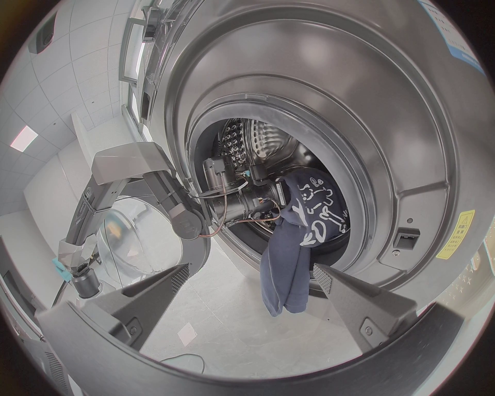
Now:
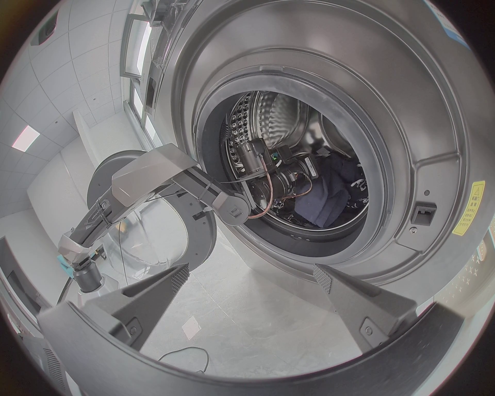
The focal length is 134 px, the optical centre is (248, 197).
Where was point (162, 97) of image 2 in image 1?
[156, 112]
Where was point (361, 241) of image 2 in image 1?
[345, 260]
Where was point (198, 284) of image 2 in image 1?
[193, 291]
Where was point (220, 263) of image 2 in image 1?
[215, 271]
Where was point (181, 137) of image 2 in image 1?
[175, 151]
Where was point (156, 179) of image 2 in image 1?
moved
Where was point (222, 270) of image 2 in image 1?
[217, 278]
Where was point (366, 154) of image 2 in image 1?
[346, 185]
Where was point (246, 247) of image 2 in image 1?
[240, 257]
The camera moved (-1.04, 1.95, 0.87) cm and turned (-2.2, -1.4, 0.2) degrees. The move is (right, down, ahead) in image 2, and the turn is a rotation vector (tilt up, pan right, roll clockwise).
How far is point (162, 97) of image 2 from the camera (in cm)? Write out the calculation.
Match in image 1: (156, 112)
Lens distortion: too large to triangulate
Depth by eye ≈ 20.1 cm
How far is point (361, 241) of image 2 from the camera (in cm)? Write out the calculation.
Match in image 1: (345, 260)
Lens distortion: too large to triangulate
Depth by eye ≈ 12.3 cm
